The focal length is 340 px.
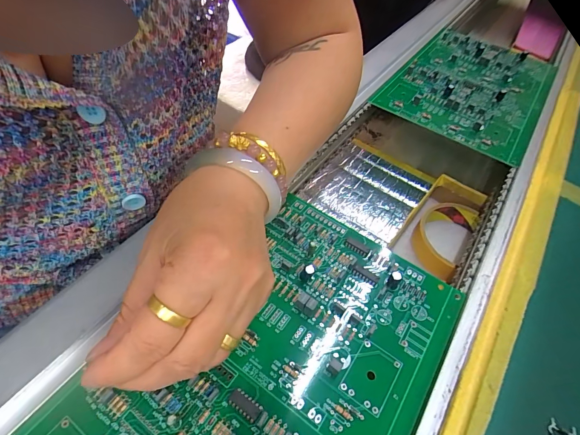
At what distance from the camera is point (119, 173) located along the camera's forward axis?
24.7 centimetres

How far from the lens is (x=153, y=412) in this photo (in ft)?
0.60

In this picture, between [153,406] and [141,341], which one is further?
[153,406]

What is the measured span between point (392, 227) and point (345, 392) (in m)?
0.24

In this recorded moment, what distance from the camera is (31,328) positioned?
19.5cm

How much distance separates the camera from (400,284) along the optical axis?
24.1 centimetres

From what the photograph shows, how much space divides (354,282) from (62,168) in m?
0.21

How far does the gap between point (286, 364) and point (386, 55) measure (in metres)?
0.40

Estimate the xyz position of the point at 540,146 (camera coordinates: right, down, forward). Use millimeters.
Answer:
(260, -74, 353)

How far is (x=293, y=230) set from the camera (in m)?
0.26

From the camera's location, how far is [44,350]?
18.9cm

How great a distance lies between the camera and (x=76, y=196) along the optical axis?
241 millimetres

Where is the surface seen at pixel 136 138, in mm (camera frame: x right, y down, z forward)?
(-107, -55, 238)

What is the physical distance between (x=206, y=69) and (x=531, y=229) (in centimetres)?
28.4

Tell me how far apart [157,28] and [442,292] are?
255mm

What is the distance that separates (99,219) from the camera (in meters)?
0.26

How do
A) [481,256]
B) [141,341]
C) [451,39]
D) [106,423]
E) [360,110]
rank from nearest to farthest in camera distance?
[141,341]
[106,423]
[481,256]
[360,110]
[451,39]

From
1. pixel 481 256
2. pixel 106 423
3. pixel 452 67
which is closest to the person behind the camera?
pixel 106 423

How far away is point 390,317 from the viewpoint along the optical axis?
0.23 m

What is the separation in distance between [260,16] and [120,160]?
0.17 meters

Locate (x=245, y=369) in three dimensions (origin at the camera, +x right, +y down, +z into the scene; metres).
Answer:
(-0.026, 0.089, 0.200)

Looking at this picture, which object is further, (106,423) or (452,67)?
(452,67)

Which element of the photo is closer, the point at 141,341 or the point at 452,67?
the point at 141,341
